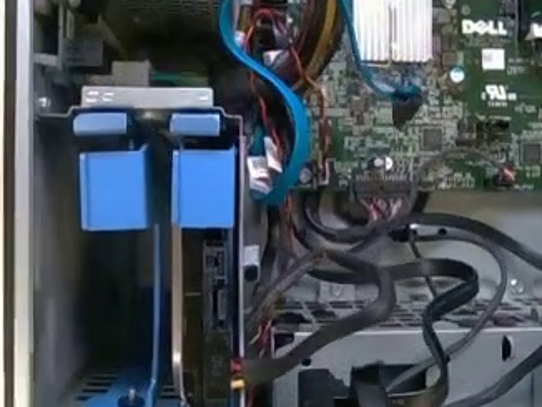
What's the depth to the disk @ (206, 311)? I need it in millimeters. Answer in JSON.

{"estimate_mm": 227}

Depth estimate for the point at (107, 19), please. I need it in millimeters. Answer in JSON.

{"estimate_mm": 263}

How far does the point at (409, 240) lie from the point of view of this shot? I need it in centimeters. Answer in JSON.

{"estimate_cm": 36.2}

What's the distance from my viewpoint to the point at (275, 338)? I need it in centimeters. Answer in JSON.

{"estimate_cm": 28.4}

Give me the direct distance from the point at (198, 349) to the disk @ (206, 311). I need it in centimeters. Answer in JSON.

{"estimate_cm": 1.3}

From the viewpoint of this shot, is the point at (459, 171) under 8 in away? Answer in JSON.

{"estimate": false}

